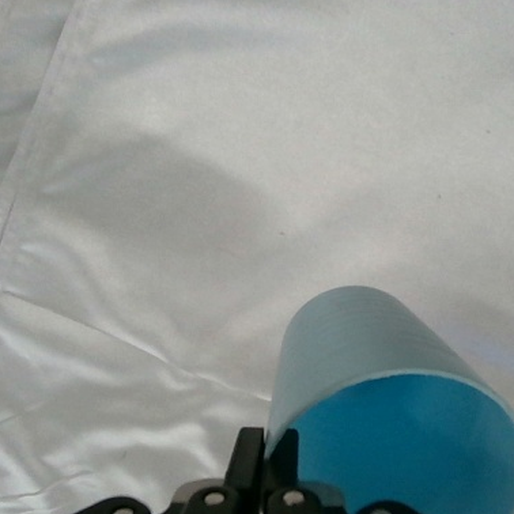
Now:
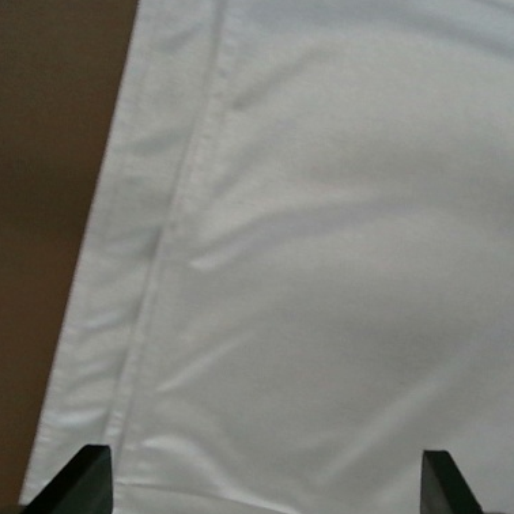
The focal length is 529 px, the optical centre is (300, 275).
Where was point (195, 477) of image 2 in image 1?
[66, 296]
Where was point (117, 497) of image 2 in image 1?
out of view
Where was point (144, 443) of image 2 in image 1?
[21, 248]
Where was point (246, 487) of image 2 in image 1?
[116, 317]
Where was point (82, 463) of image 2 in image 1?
on the gripper
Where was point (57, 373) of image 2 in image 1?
out of view
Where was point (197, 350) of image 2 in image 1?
[85, 155]
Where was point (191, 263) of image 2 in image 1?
[89, 59]
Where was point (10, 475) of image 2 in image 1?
out of view
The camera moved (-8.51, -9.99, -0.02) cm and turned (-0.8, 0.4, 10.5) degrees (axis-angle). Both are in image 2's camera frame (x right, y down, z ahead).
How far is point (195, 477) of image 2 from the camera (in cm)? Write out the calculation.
In image 1: (66, 296)
Lens distortion: small
Corrected for the turn = (66, 296) rotated by (0.8, -0.4, -10.5) degrees = (69, 331)
Disparity in y = 331 − 477 = -146 px
Pixels from centre = 331 − 275 = 56 px
Depth = (focal length × move down − pixels from centre × move ahead) ÷ disparity = (529 × (-9.99) − 56 × (-0.02)) ÷ (-146) = (-5284.71 − (-1.12)) ÷ (-146) = -5283.59 ÷ (-146) = 36.2 cm
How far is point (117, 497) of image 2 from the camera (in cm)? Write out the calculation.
In image 1: out of view, so can't triangulate
Estimated depth ≈ 36.0 cm
